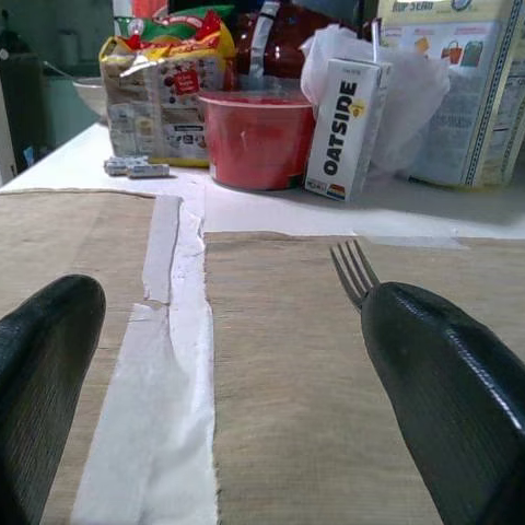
The span of the Oatside carton located at (352, 104) from edge to edge is 5.1 cm.
The fork located at (469, 404) lies at roughly 6.6 cm from the camera.
The estimated depth of the white plastic bag located at (418, 88) from the camera is 38.6 cm.
Tip to tip, the Oatside carton located at (352, 104) measures about 11.8 cm.
The distance from the Oatside carton located at (352, 104) to the white plastic bag located at (418, 88) is 6.9 cm.
